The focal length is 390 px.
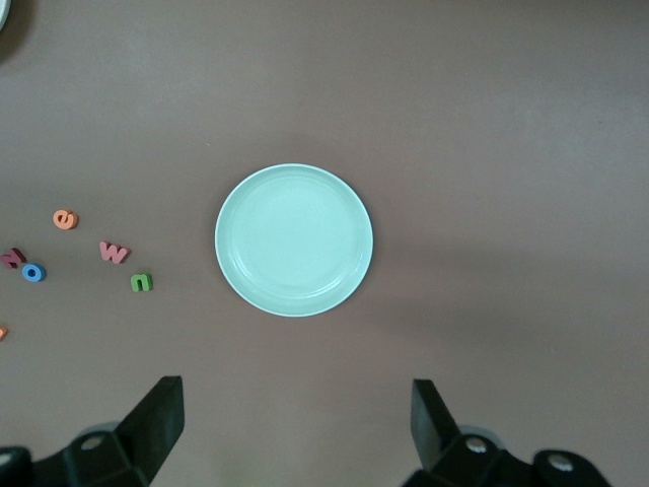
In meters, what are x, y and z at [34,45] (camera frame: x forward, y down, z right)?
(0.465, -0.239, -0.349)

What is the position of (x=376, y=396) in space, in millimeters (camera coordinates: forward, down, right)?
(576, 222, 73)

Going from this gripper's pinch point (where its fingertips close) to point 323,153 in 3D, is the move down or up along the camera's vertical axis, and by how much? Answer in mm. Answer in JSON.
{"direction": "up", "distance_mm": 175}

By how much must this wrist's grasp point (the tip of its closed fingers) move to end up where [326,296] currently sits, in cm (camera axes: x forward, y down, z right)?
(36.4, 1.0, 0.9)

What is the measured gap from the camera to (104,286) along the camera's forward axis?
538 mm

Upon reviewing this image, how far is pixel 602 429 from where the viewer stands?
58.7 cm

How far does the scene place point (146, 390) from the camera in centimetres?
57.6

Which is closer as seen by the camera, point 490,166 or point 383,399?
point 490,166

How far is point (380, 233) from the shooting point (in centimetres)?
51.9

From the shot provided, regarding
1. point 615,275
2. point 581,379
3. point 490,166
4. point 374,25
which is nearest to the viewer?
point 374,25

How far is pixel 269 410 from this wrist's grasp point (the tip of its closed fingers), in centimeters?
46.5

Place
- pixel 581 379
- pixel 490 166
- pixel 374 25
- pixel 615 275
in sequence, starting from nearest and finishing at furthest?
pixel 374 25
pixel 490 166
pixel 615 275
pixel 581 379

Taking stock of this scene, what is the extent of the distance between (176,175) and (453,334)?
43.2 cm

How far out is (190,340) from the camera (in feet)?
1.826

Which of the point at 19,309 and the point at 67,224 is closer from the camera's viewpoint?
the point at 67,224

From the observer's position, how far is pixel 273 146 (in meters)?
0.493

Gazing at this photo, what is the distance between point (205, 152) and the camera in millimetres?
495

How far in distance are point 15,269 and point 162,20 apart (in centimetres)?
38.4

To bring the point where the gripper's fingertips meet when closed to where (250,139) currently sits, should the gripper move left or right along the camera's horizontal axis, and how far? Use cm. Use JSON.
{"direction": "left", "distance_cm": 8.4}

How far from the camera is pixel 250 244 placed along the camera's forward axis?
0.517 meters

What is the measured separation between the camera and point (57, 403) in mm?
581

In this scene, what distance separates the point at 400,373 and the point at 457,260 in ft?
0.605

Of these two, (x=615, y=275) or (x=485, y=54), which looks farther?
(x=615, y=275)

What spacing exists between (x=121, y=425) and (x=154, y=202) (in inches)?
17.35

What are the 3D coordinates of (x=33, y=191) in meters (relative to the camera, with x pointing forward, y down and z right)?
(0.506, -0.070, -0.382)

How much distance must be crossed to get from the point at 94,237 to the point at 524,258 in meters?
0.578

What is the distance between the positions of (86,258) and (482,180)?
535mm
